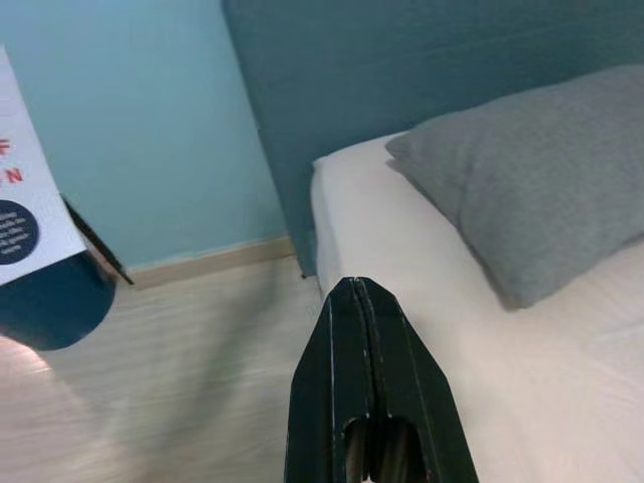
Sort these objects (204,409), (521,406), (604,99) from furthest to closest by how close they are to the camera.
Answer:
(204,409), (604,99), (521,406)

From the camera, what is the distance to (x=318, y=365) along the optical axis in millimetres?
76

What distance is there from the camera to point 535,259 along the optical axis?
0.36 metres

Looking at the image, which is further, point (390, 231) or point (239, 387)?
point (239, 387)

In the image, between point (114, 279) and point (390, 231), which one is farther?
point (114, 279)

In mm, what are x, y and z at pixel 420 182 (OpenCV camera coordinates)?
(114, -70, 492)

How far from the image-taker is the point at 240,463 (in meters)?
0.77

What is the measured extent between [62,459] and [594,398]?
2.925ft

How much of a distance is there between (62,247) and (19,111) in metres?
0.07

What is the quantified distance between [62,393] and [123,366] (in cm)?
12.4

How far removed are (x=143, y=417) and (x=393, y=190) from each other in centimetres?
66.7

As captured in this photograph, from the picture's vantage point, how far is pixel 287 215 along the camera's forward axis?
0.79 metres

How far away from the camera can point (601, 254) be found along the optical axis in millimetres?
357

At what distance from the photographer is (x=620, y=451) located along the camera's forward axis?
0.30 meters

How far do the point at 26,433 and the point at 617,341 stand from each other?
0.99 meters

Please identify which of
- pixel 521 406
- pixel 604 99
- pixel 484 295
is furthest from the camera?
pixel 604 99

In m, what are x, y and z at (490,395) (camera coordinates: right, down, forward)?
(0.127, 0.118, 0.318)

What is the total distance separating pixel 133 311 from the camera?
945 mm

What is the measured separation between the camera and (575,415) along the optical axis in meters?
0.32

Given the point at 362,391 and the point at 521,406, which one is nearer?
the point at 362,391

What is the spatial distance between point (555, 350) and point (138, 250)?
83.2 centimetres

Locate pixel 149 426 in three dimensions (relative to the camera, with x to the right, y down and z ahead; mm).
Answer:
(-340, 358, 804)

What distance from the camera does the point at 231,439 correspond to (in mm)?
785
